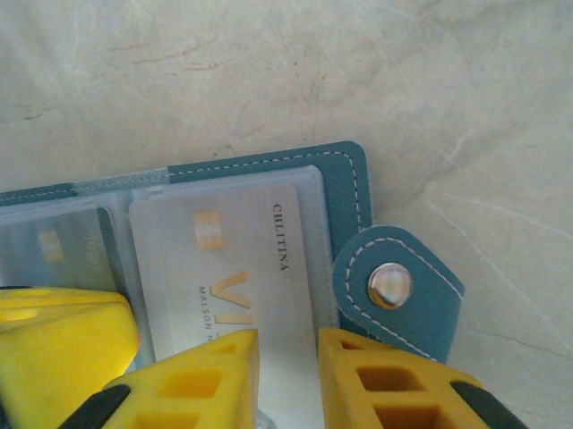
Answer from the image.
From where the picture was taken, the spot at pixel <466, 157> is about 8.6 cm away.
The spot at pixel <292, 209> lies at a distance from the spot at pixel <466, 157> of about 4.5 cm.
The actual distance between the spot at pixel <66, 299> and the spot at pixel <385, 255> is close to 9.5 cm.
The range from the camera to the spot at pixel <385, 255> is 8.7 cm.
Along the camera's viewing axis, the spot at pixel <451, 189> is 8.8 cm out.
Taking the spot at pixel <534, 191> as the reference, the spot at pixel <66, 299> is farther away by 2.5 cm.
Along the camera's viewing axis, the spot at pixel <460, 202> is 8.8 cm out.
